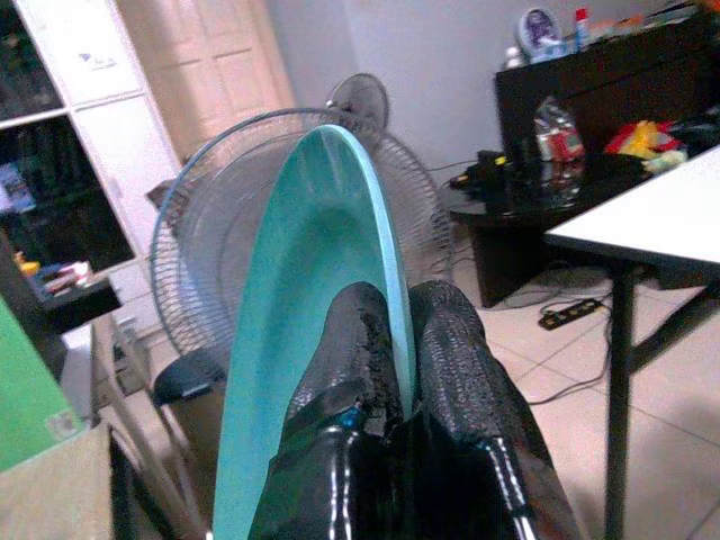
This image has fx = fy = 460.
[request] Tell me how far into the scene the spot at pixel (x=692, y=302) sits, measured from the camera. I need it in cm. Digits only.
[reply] 69.4
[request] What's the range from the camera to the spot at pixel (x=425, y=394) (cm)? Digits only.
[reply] 6.5
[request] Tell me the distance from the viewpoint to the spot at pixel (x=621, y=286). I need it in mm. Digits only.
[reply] 664
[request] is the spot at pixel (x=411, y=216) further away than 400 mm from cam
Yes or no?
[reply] yes
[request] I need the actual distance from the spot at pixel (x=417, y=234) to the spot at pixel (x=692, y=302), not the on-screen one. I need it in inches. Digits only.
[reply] 16.9
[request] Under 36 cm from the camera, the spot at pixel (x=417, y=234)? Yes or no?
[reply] no
